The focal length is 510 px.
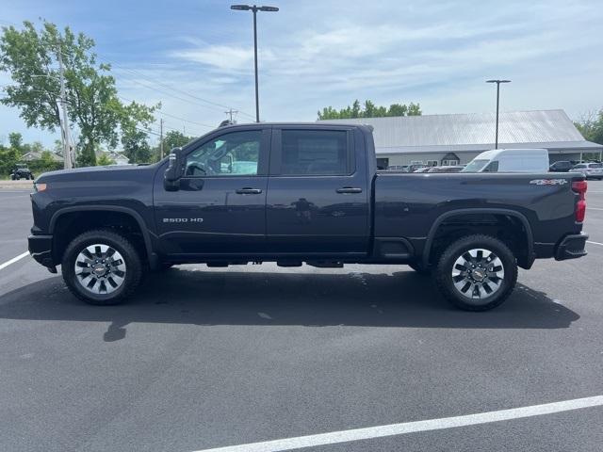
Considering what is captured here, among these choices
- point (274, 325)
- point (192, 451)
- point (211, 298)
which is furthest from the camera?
point (211, 298)

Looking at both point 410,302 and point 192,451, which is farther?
point 410,302

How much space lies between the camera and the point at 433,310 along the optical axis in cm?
584

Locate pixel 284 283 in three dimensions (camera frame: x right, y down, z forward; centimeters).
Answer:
(-24, 81, 707)

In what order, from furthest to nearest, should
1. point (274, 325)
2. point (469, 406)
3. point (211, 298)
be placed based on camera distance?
1. point (211, 298)
2. point (274, 325)
3. point (469, 406)

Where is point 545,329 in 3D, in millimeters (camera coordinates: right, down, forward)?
(2477, 1049, 5152)

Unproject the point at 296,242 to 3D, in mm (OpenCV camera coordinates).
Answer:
(-59, 187, 5742)

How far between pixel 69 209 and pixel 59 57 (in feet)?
136

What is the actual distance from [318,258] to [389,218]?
0.93 metres

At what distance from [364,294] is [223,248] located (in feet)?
6.37

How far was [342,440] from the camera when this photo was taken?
310 cm

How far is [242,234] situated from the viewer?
570 centimetres

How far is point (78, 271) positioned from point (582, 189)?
227 inches

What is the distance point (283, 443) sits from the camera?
305 centimetres

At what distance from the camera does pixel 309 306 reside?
19.5 feet

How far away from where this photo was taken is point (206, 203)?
5.64 meters

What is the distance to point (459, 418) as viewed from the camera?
3.35m

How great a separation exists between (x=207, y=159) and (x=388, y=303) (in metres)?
2.73

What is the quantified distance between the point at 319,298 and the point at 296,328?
115cm

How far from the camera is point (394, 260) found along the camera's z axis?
577cm

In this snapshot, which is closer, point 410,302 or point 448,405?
point 448,405

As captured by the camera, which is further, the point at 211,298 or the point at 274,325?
the point at 211,298

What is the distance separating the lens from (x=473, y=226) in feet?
19.6
